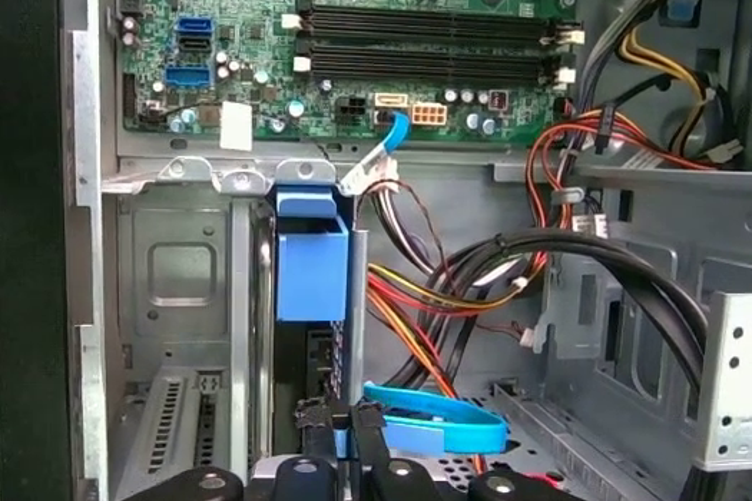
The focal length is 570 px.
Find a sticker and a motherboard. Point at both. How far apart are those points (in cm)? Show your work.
Sticker: at (234, 113), depth ≈ 24.6 cm
Motherboard: at (327, 2), depth ≈ 29.2 cm
Offset in the image plane ≈ 8.0 cm
Depth offset = 29.2 - 24.6 = 4.6 cm
Total distance = sqrt(offset in the image plane^2 + depth offset^2) = sqrt(8.0^2 + 4.6^2) = 9.2 cm
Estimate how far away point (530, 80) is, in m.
0.304
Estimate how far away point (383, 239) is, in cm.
31.9
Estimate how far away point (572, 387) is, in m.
0.313
